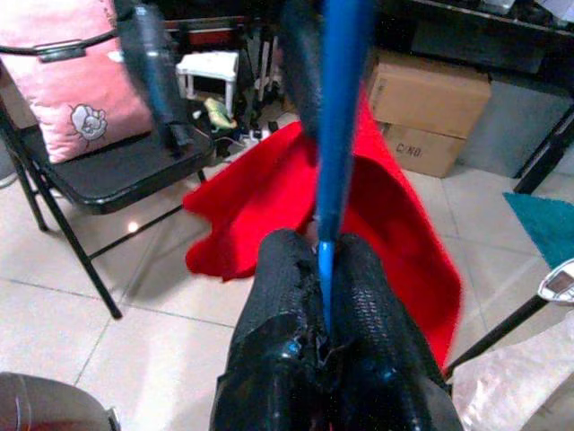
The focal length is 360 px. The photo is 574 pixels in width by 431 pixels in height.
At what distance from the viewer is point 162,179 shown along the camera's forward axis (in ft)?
2.85

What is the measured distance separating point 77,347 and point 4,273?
347 millimetres

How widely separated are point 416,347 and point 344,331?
0.01m

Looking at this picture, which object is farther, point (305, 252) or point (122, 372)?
point (122, 372)

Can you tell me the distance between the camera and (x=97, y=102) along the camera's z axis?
80.7 centimetres

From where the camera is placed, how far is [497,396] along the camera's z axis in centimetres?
42.0

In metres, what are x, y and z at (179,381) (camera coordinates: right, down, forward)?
(-0.263, 0.416, 0.879)

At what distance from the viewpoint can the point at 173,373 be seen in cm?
89.2

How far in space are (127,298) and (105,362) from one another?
7.44 inches

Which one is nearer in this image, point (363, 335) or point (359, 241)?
point (363, 335)

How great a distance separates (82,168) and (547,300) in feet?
3.16

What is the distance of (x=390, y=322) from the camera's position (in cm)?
6.2

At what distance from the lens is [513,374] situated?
1.337 feet

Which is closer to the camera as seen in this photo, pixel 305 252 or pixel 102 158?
pixel 305 252

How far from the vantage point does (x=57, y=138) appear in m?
0.80

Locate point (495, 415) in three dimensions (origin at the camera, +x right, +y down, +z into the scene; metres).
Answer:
(0.242, 0.237, 0.417)

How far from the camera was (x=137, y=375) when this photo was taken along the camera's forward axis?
882mm
